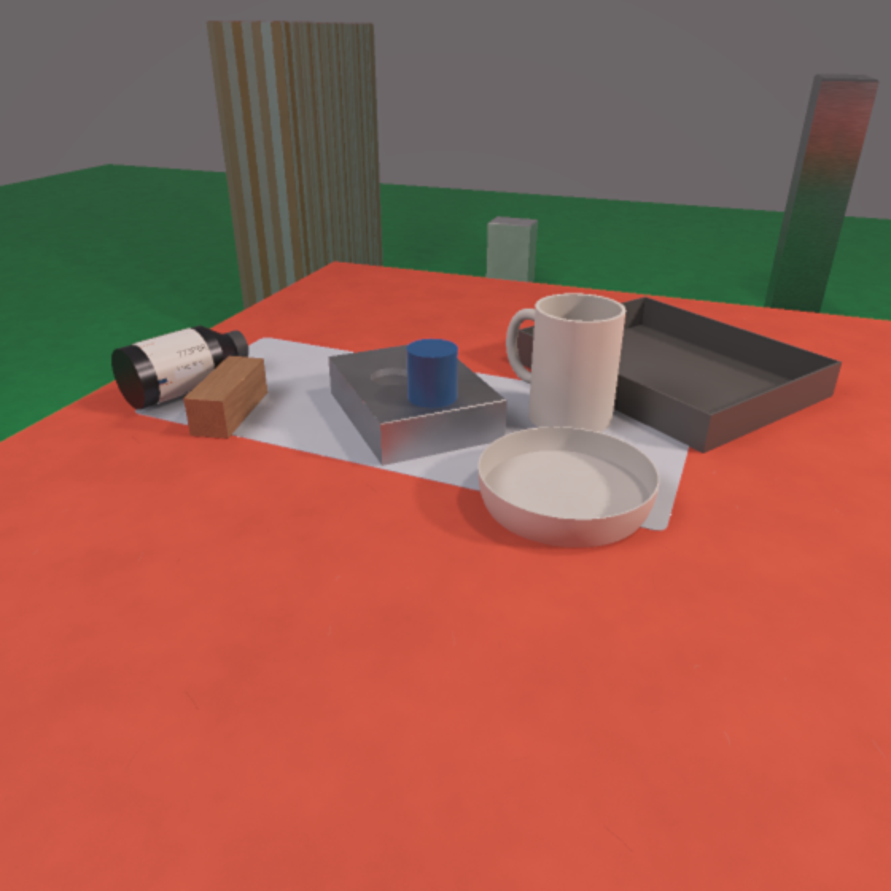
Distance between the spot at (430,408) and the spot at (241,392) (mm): 173
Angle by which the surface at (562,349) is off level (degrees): 90
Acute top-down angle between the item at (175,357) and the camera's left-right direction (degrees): 47
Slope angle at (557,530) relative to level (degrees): 82
